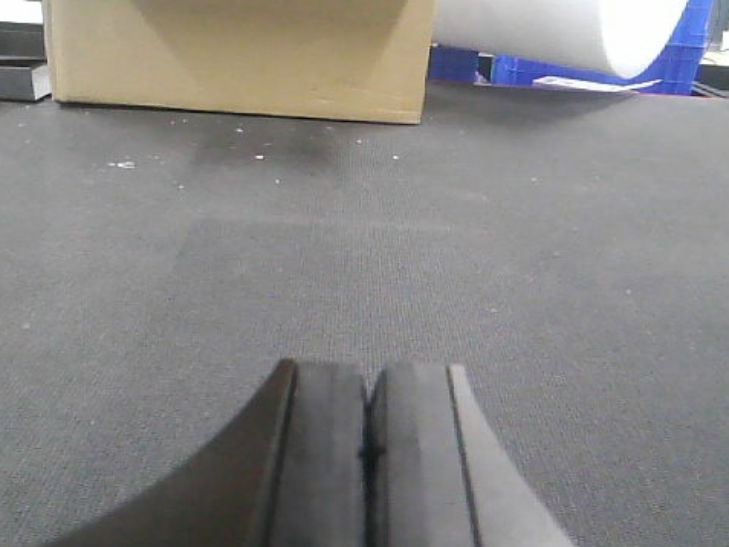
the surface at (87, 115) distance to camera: 84.7cm.
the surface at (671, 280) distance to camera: 55.0cm.
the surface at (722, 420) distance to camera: 38.4cm.
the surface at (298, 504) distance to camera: 8.0cm.
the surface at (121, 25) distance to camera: 84.3cm.
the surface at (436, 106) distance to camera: 105.5cm.
